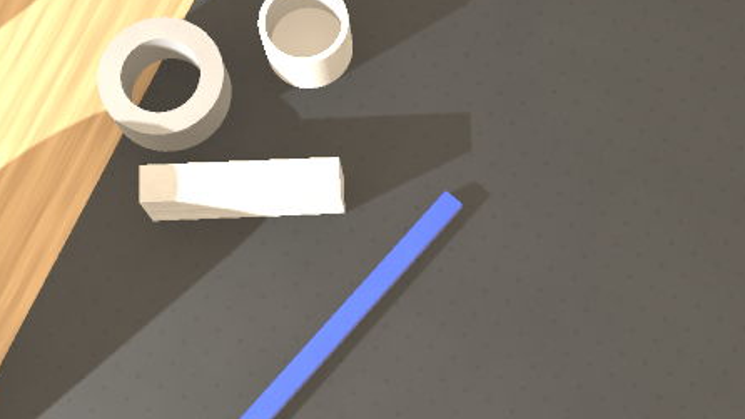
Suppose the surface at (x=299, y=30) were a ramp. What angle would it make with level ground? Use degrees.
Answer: 0
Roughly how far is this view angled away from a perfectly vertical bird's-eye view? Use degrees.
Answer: 18
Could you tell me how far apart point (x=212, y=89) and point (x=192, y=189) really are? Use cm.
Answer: 4
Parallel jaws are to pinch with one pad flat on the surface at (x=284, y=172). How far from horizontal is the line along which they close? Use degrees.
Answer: 90
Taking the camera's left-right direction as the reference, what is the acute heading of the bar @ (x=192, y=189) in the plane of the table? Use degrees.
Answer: 2
